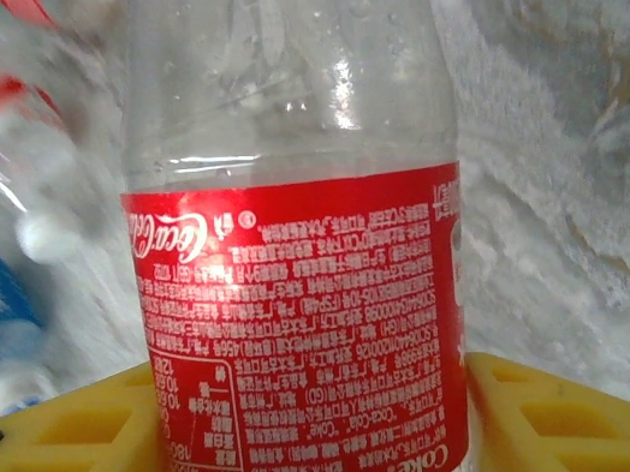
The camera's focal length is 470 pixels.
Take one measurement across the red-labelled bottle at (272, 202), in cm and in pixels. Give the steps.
True size: about 5.0 cm
Edges: (125, 208), (459, 196)
Size in the image = sqrt((459 - 125)^2 + (208 - 196)^2) = 334 px
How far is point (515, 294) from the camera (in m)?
0.215
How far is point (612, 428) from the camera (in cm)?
6.3
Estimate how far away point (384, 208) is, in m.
0.060
